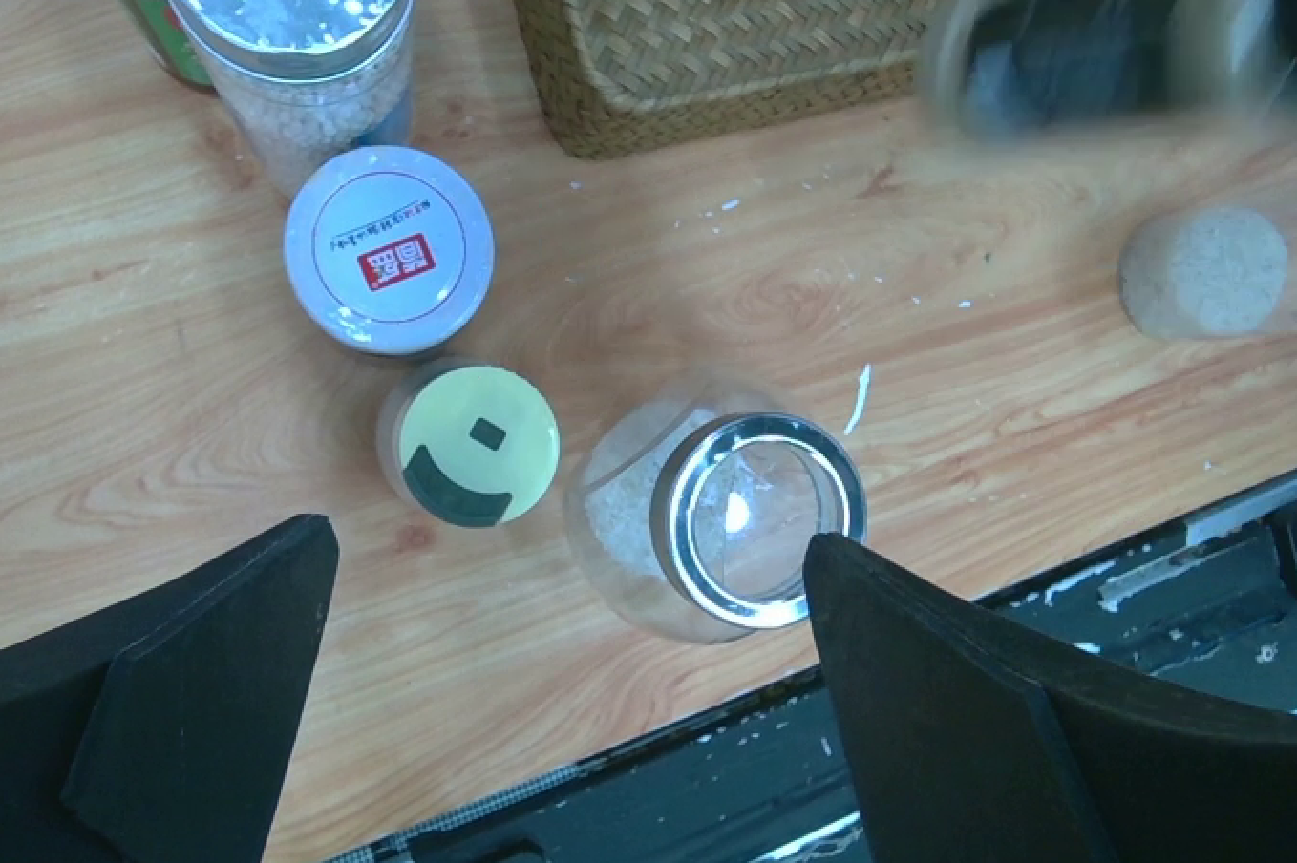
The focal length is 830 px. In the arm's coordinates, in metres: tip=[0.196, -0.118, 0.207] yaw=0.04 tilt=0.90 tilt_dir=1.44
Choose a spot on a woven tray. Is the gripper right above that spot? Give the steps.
Woven tray: pixel (686, 50)
Going straight down, the gripper lands at: (503, 497)
Offset right in the picture ≈ 0.090 m
Offset up in the picture ≈ 0.188 m
Picture right, in the arm's axes = (cos(yaw), sin(yaw)) = (cos(0.04), sin(0.04)) = (0.999, 0.040)
Picture up, in the arm's axes = (-sin(yaw), cos(yaw)) = (-0.040, 0.999)
Move = offset right × picture right + offset up × picture up = 0.090 × (0.999, 0.040) + 0.188 × (-0.040, 0.999) = (0.082, 0.191) m
Goal = tip + move = (0.196, -0.118) + (0.082, 0.191) = (0.278, 0.073) m
Length of the move = √(0.082² + 0.191²) = 0.208 m
Lined up (within 0.02 m)? 0.208 ≥ 0.02, so no
